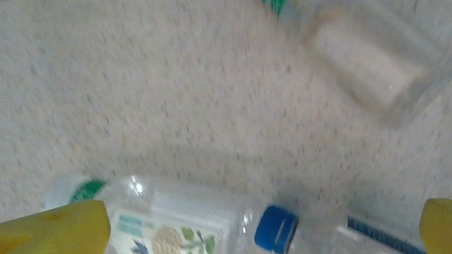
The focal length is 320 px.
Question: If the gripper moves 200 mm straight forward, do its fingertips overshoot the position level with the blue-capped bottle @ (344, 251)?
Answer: Yes.

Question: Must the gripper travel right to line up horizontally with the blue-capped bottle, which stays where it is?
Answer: Yes.

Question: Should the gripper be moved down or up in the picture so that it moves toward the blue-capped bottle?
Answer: Down.

